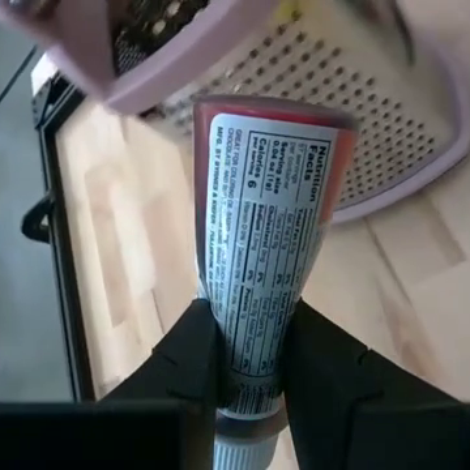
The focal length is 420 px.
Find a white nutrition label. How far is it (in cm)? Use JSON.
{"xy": [273, 154], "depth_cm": 7.4}
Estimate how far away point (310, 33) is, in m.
0.17
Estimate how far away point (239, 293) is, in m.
0.08
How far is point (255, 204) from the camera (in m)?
0.08
